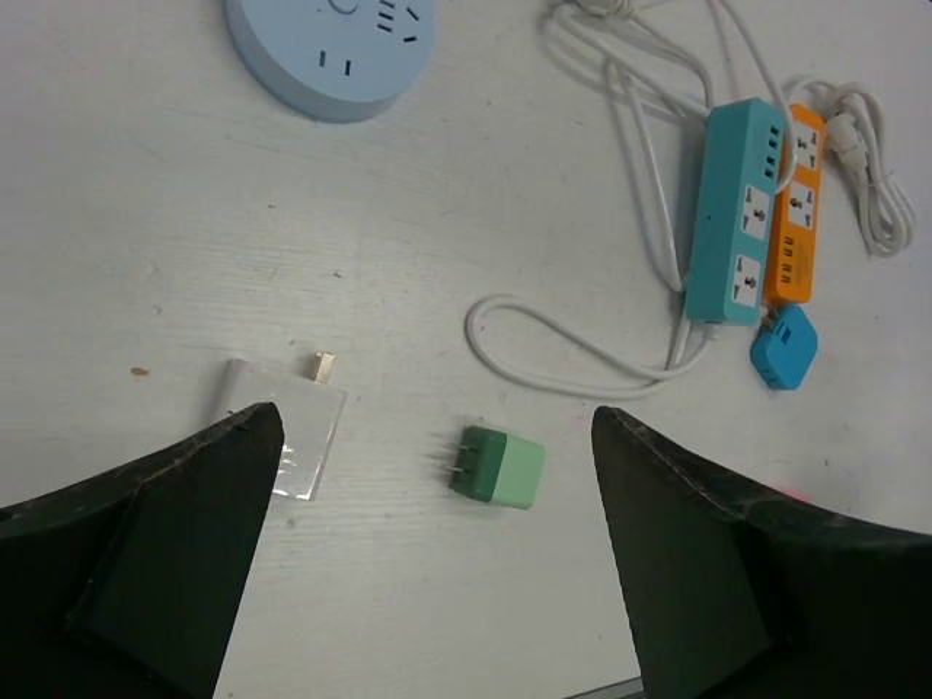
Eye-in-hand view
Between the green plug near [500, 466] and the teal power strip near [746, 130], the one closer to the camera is the green plug.
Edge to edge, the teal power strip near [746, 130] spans 2.2 in.
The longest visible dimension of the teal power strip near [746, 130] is 6.0 in.
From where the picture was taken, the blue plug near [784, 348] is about 18.7 in away.
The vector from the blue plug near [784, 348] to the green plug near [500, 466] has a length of 11.7 in.
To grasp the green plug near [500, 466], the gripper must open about 1.9 in.
